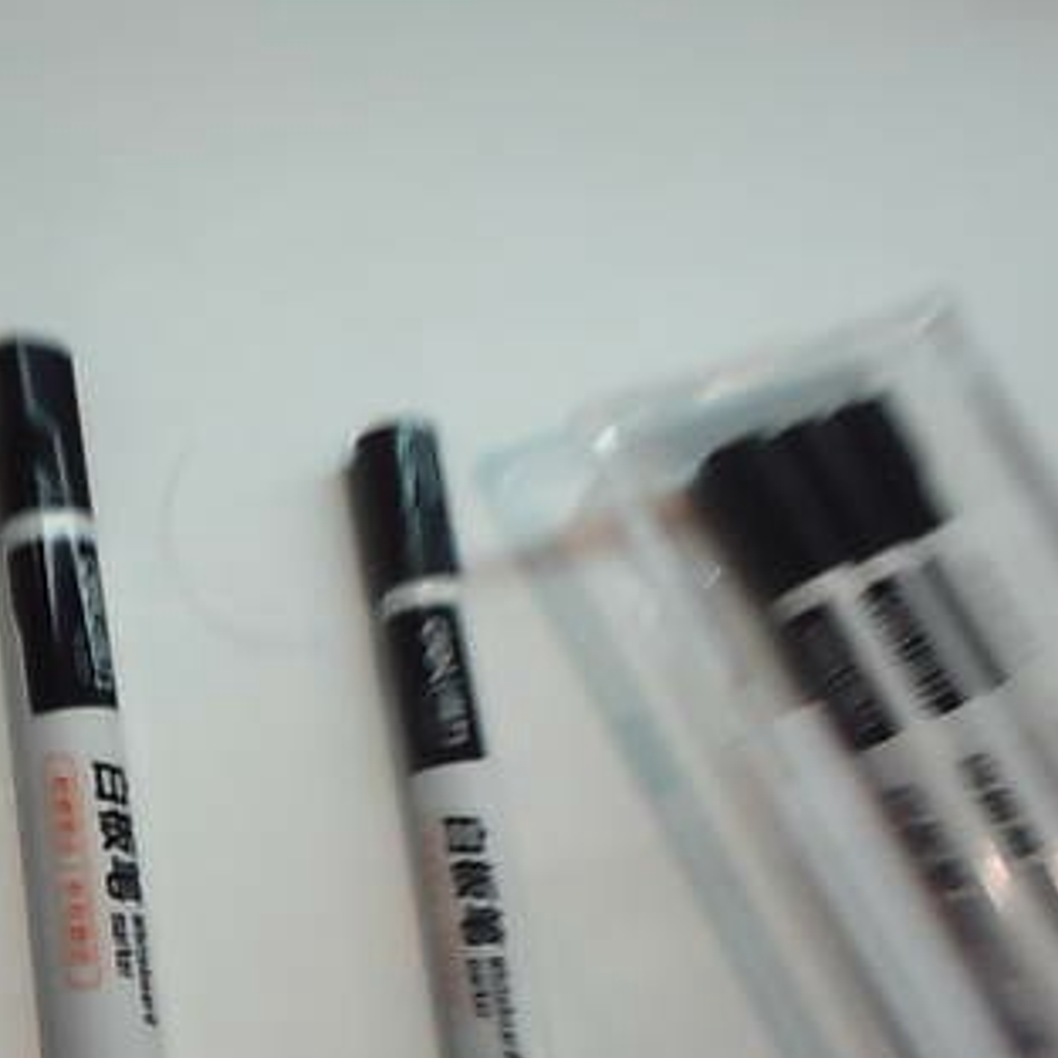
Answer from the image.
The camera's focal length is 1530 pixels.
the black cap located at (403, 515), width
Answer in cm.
1.5 cm
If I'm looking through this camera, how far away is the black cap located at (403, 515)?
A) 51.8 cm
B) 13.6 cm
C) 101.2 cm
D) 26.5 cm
D) 26.5 cm
